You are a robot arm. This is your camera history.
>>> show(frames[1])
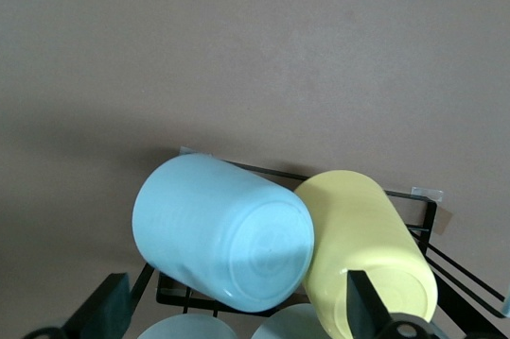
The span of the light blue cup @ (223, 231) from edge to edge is 63 mm.
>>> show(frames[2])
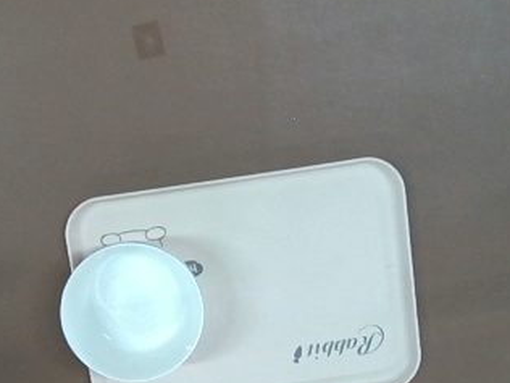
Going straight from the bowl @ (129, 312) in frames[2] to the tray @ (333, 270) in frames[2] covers 189 mm.
